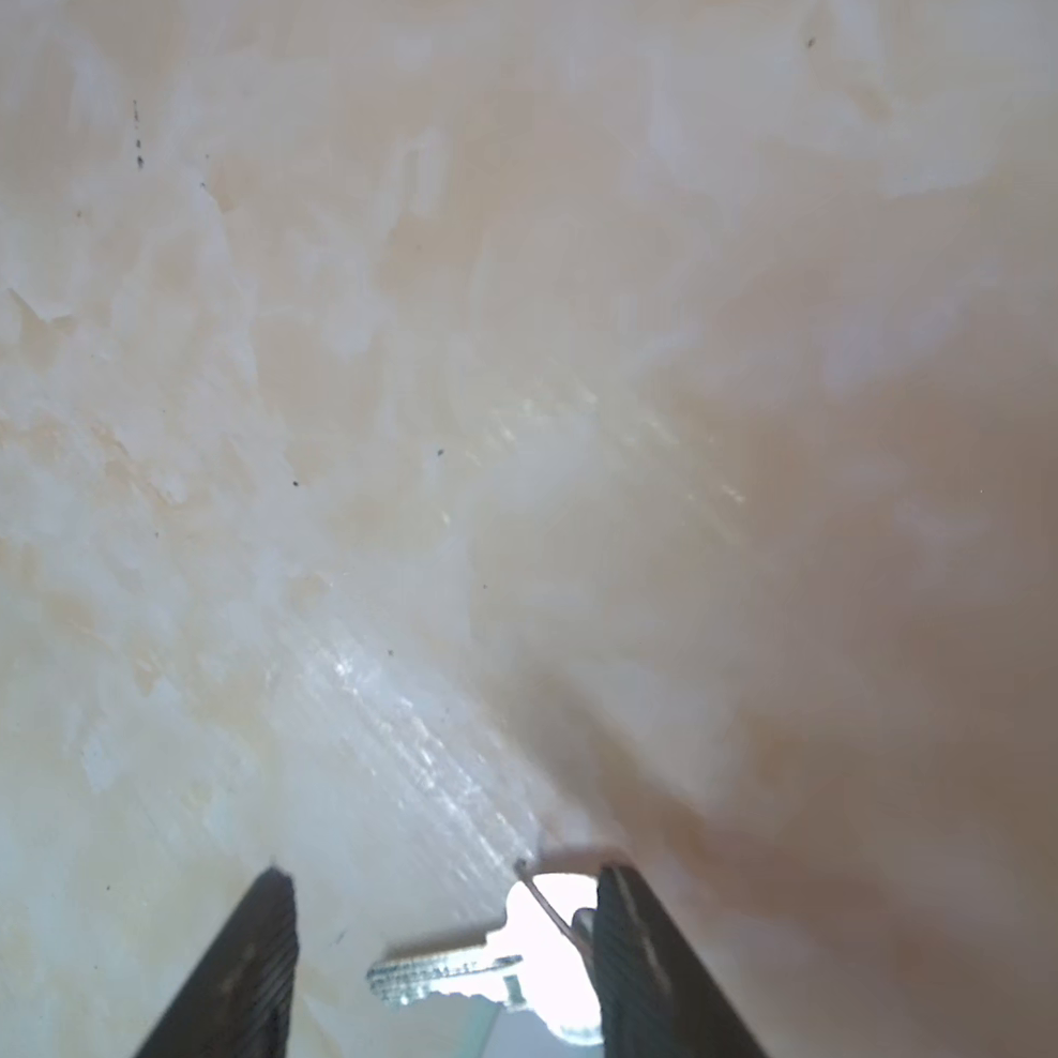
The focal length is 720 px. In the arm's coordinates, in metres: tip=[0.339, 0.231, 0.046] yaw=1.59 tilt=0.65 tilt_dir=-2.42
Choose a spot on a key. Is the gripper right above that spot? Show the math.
Key: pixel (528, 967)
Where the gripper would land: (521, 812)
Offset right in the image ~ 0.002 m
Offset up in the image ~ -0.025 m
Image right, in the arm's axes = (cos(yaw), sin(yaw)) = (cos(1.59), sin(1.59)) = (-0.019, 1.000)
Image up, in the arm's axes = (-sin(yaw), cos(yaw)) = (-1.000, -0.019)
Move = offset right * image right + offset up * image up = 0.002 * (-0.019, 1.000) + (-0.025) * (-1.000, -0.019) = (0.025, 0.002) m
Goal = tip + move = (0.339, 0.231) + (0.025, 0.002) = (0.364, 0.233) m
Distance to move = sqrt(0.025**2 + 0.002**2) = 0.025 m
Lined up (within 0.02 m)? 0.025 >= 0.02, so no
